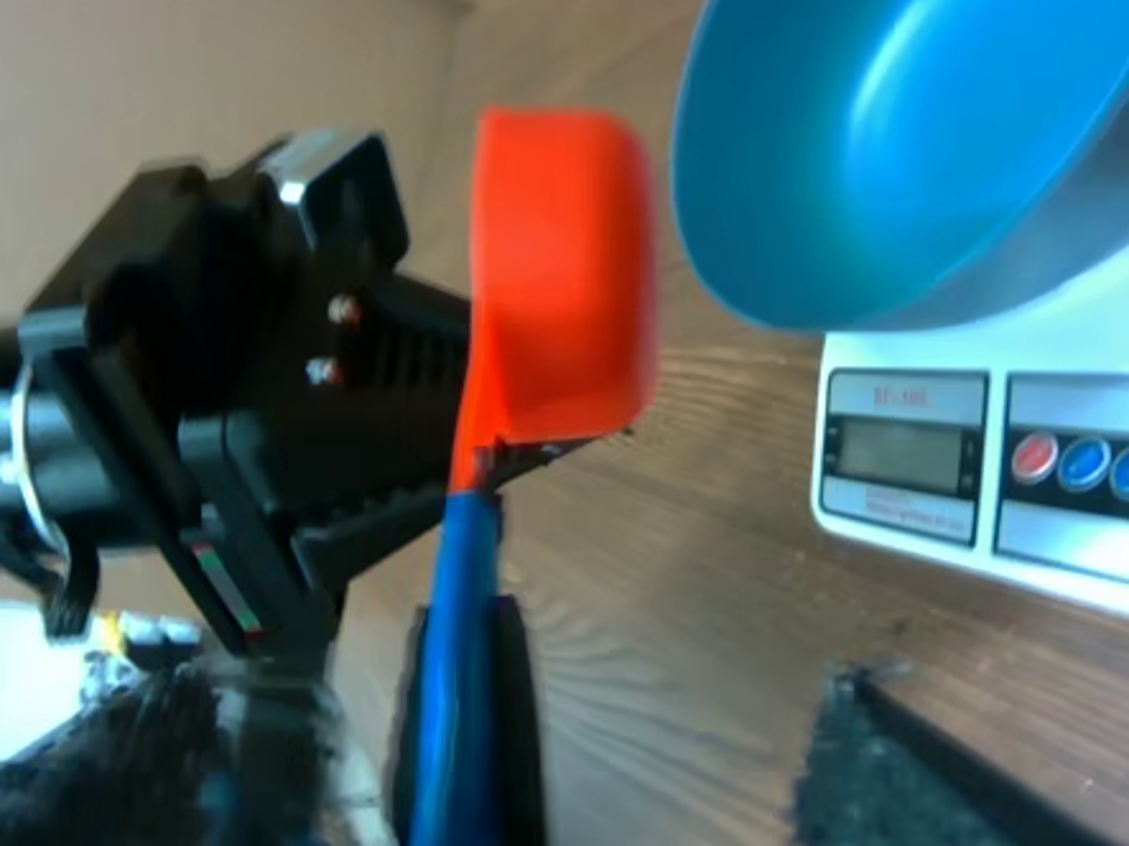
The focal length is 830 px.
length the orange scoop at column 564, row 327 please
~5.7 centimeters

Confirm or deny: the orange scoop at column 564, row 327 is wider than 2 centimeters. Reply YES or NO.
YES

Between the orange scoop at column 564, row 327 and the white scale at column 1074, row 444, which is nearer the lens?
The orange scoop

